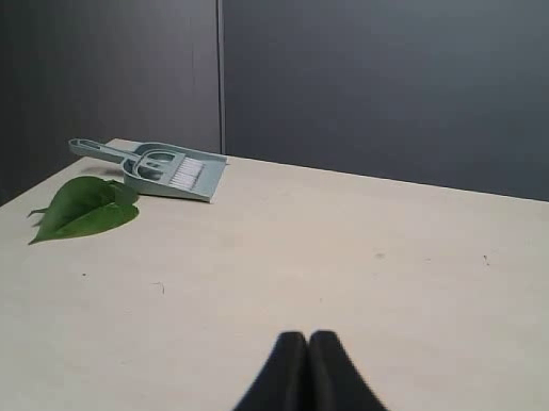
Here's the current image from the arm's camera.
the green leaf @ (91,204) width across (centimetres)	9.4
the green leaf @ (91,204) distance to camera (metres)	0.552
